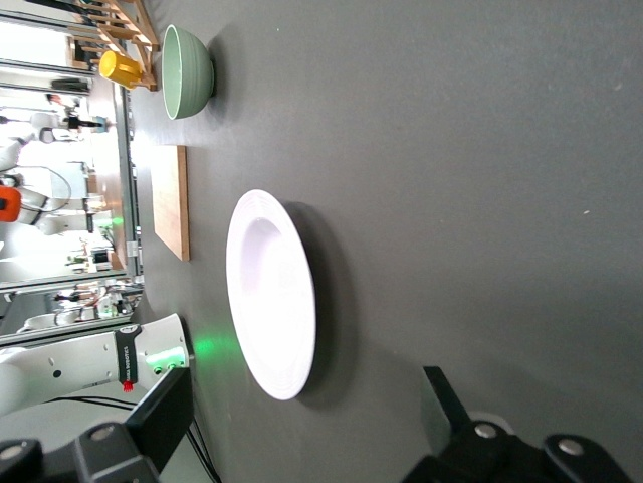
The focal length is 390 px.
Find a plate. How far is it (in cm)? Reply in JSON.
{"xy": [269, 293], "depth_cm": 45.5}
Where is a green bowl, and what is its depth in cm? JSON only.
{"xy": [187, 69], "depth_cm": 53.7}
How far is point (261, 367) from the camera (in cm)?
44.0
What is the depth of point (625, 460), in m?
0.171
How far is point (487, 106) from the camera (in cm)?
21.3
